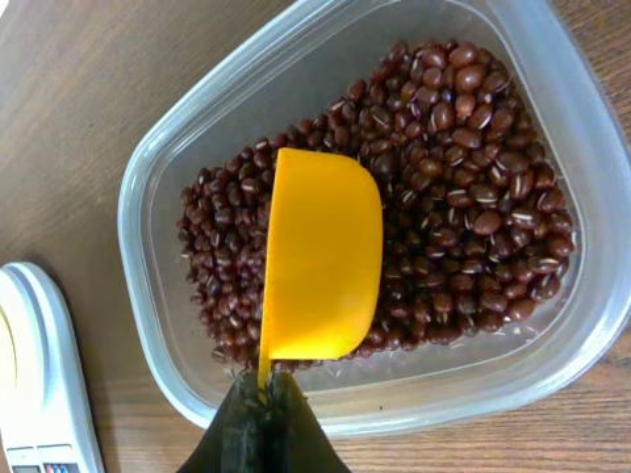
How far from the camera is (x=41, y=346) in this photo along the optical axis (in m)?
0.31

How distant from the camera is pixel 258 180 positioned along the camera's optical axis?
0.17 m

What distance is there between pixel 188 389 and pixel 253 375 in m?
0.08

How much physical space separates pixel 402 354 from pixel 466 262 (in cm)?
3.8

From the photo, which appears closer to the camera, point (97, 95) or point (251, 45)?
point (251, 45)

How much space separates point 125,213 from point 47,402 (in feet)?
0.81

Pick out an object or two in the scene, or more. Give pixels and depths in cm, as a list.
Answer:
- red-brown beans [472, 197]: 13.0 cm
- bright yellow scoop [321, 256]: 10.1 cm

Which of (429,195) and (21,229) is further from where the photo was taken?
(21,229)

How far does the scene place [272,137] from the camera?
6.58 inches

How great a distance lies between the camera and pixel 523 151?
0.396 feet

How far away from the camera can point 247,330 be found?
167 millimetres

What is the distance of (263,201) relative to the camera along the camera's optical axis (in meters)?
0.16

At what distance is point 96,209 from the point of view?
0.32 meters

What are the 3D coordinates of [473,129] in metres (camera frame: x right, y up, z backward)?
(0.045, 0.030, -0.126)

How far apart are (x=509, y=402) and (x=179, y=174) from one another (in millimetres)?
138

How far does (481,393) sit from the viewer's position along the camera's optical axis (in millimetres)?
104

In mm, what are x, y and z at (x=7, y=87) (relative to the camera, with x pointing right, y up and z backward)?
(-317, 154, -406)

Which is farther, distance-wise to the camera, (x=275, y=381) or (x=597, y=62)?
(x=597, y=62)
